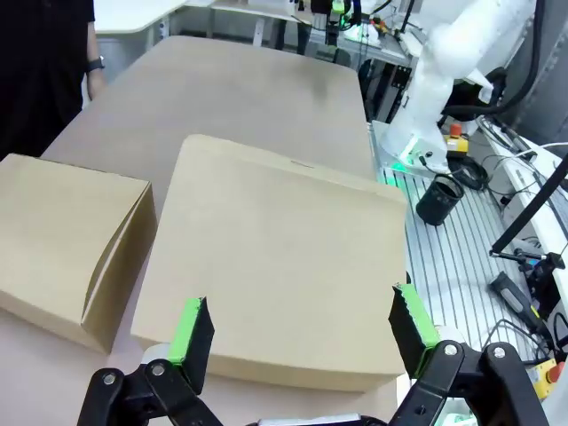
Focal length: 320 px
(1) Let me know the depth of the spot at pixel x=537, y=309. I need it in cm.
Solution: 52.9 centimeters
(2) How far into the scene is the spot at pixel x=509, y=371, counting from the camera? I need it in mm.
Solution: 72 millimeters
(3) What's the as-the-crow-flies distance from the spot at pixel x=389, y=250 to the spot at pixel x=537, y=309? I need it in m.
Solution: 0.506 meters
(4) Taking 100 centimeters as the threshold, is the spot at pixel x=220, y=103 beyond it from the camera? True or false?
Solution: false
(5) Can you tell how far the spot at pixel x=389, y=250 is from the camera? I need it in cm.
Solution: 34.2 centimeters
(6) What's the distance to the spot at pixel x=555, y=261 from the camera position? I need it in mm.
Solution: 495 millimeters
